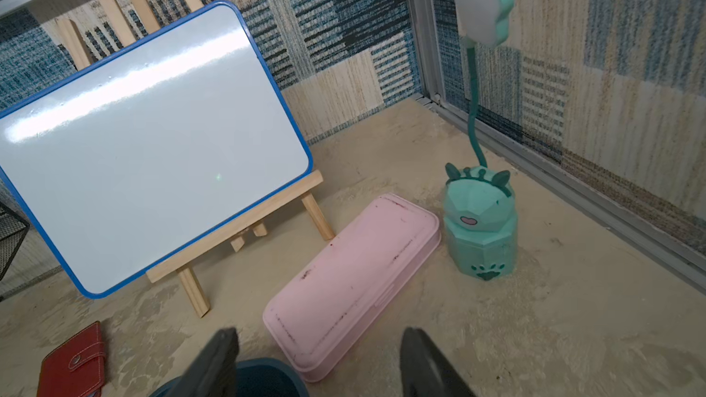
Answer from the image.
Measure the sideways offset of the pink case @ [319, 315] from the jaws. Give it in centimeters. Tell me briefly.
0.1 cm to the left, approximately.

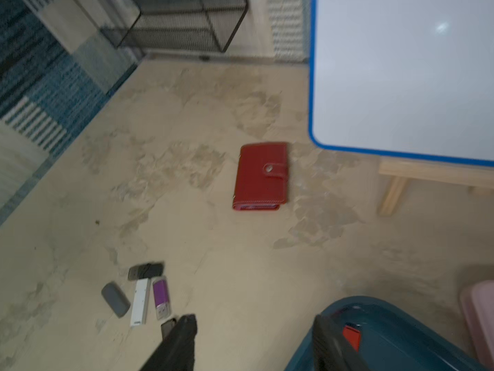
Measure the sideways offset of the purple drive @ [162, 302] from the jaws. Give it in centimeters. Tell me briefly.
12.6 cm to the left, approximately.

